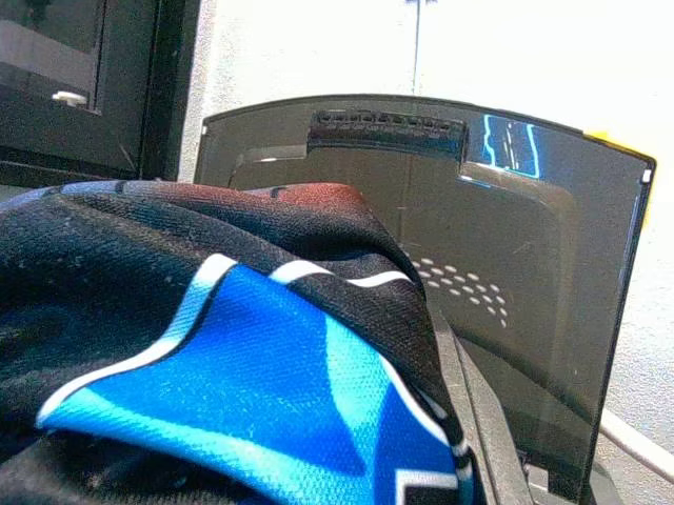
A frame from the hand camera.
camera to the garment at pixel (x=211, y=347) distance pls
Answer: 6.0 cm
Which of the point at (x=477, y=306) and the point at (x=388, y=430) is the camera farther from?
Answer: the point at (x=477, y=306)
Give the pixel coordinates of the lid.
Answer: (x=506, y=263)
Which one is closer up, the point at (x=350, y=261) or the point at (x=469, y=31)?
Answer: the point at (x=350, y=261)
